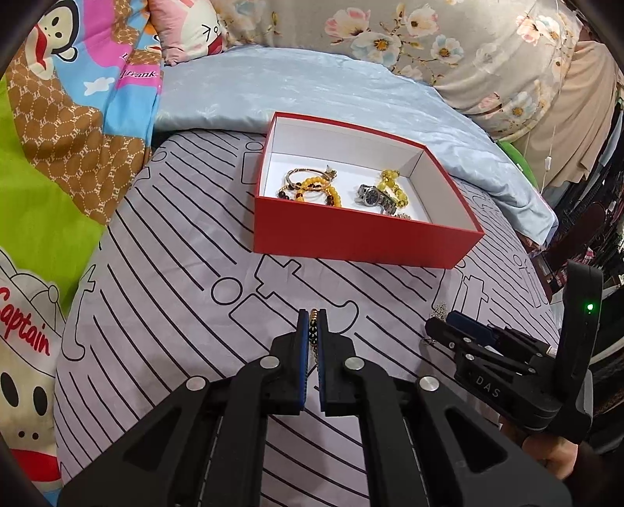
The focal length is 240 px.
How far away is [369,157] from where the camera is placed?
32.8cm

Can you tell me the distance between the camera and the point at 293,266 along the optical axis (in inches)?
8.35

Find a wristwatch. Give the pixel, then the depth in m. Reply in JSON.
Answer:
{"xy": [373, 195], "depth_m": 0.281}

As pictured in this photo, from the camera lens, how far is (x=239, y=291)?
18.6 centimetres

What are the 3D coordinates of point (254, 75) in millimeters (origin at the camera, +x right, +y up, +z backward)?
(-139, 427, -450)

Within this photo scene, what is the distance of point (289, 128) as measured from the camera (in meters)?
0.29

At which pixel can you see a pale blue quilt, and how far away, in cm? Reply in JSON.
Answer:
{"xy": [312, 89], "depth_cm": 44.5}

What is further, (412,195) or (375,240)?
(412,195)

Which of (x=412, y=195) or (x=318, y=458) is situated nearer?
(x=318, y=458)

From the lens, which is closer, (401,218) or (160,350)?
(160,350)

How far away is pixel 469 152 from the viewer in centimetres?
48.2

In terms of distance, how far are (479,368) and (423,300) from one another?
0.12 meters

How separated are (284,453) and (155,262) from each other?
0.18 meters

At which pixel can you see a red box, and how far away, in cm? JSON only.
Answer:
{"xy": [350, 241], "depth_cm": 20.3}

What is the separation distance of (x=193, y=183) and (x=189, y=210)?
0.04 metres

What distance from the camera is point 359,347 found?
180 millimetres

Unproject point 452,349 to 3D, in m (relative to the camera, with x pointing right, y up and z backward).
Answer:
(0.113, -0.077, -0.157)

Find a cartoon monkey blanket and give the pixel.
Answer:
(59, 137)

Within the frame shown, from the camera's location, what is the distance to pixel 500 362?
0.11 meters

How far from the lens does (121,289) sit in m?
0.15

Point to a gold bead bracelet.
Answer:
(312, 331)

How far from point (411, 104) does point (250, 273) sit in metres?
0.76
